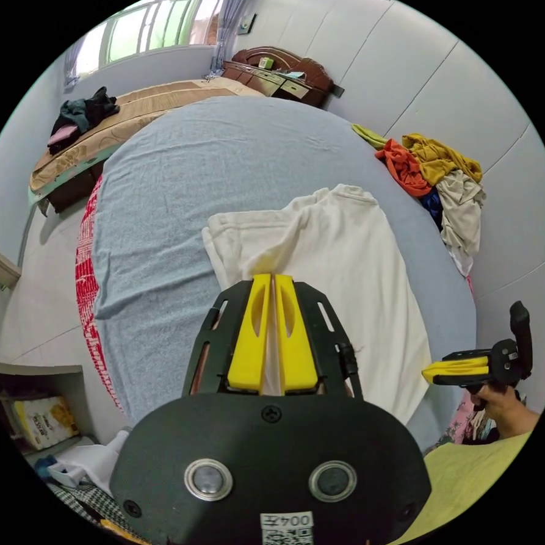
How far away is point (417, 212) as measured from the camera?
1.815ft

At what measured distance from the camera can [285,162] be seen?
14.94 inches

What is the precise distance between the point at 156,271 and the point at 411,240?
0.610m

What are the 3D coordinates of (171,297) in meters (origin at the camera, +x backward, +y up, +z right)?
(-0.199, -0.031, -0.130)

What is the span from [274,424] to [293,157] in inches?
19.92

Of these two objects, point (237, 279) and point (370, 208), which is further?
point (370, 208)

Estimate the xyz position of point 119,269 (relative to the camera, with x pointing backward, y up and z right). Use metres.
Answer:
(-0.187, 0.007, -0.218)

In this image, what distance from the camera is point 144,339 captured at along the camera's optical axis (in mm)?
169

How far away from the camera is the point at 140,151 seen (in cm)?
28.2

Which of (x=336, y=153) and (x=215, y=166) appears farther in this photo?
(x=336, y=153)

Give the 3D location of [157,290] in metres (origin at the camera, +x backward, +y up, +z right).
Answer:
(-0.195, -0.022, -0.151)

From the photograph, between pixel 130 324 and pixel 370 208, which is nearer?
pixel 130 324

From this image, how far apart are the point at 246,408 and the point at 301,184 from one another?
1.320 ft

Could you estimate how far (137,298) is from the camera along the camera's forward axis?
18.2 centimetres

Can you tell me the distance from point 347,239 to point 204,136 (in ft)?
1.434

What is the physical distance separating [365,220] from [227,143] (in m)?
0.379

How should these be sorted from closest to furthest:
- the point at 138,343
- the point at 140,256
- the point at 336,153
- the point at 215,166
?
the point at 138,343 → the point at 140,256 → the point at 215,166 → the point at 336,153

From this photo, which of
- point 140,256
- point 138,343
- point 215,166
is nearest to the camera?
point 138,343

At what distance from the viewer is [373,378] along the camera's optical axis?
21.1 centimetres

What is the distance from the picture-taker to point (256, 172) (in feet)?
1.096

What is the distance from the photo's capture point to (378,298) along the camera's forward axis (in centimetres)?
26.5

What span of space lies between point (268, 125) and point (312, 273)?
54.2 cm

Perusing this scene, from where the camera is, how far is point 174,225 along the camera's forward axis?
0.238 meters
